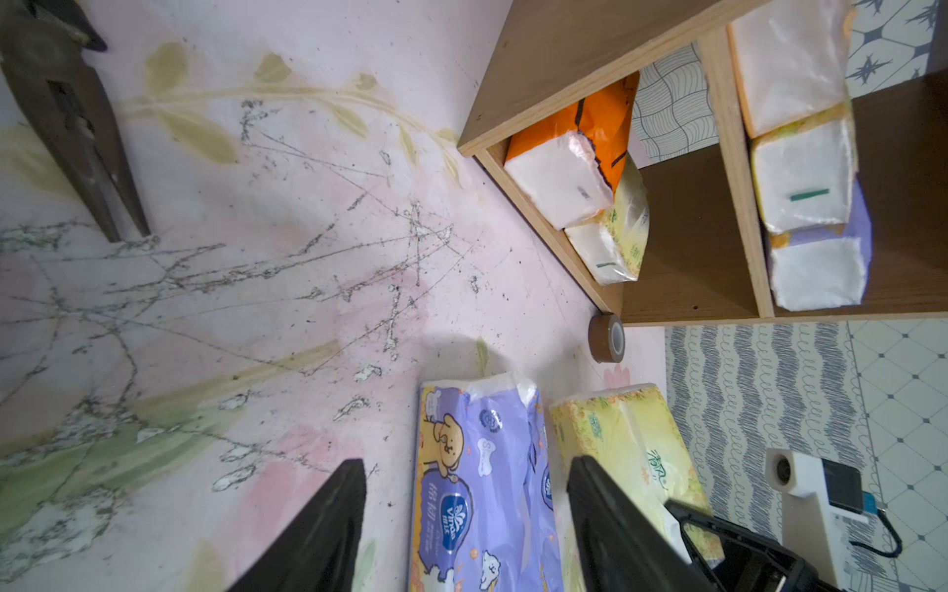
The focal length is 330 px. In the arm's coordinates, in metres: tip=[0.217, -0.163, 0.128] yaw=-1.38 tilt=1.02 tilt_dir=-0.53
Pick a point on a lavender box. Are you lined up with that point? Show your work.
Lavender box: pixel (483, 486)
Spot straight below the gripper: (308, 431)
Offset right in the picture ≈ 0.084 m
Offset up in the picture ≈ -0.034 m
Picture right, in the arm's axes = (cos(yaw), sin(yaw)) = (cos(-1.38), sin(-1.38)) = (0.190, -0.982)
Picture up, in the arm's axes = (-sin(yaw), cos(yaw)) = (0.982, 0.190)
Move = offset right × picture right + offset up × picture up = 0.084 × (0.190, -0.982) + (-0.034) × (0.982, 0.190) = (-0.017, -0.089) m
Target = tip + move = (0.217, -0.163) + (-0.017, -0.089) = (0.200, -0.252) m
Length of the move = √((-0.017)² + (-0.089)²) = 0.091 m
Lined up (within 0.02 m)? 0.091 ≥ 0.02, so no
